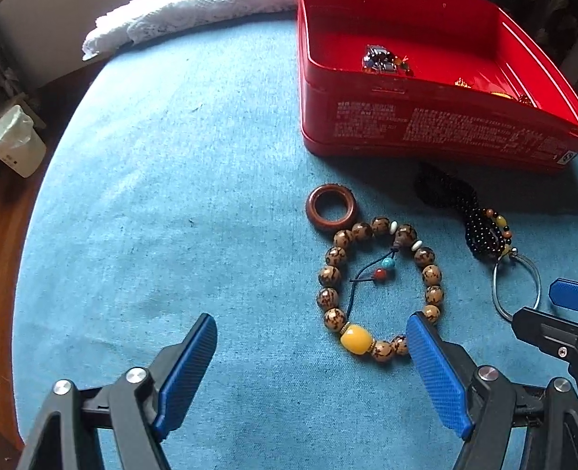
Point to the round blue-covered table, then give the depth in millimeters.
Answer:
(162, 182), 183 millimeters

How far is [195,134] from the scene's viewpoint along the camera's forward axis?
19.8 centimetres

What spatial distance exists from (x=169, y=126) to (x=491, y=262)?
0.838ft

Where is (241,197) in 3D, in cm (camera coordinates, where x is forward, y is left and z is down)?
(17.5, 2.9, -2.3)

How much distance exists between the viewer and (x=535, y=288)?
0.466 ft

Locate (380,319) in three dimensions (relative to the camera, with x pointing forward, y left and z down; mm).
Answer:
(144, -49, 46)

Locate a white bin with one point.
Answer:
(15,140)

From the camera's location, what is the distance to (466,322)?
0.454 ft

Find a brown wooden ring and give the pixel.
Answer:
(331,213)

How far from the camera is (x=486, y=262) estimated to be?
15.2cm

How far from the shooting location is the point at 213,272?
0.158 metres

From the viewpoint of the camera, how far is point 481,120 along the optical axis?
140mm

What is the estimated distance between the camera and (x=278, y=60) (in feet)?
0.762

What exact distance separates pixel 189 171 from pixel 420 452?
0.738 feet

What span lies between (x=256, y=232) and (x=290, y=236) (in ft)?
0.066

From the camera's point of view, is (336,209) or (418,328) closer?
(418,328)

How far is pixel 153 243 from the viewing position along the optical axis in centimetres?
16.6

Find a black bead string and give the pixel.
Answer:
[475,215]

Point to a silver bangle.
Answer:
[517,287]

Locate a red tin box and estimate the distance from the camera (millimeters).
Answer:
[442,131], 153 millimeters

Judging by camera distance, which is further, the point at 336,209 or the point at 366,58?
the point at 366,58

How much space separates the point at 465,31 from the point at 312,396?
0.431 m

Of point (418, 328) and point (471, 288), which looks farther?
point (471, 288)
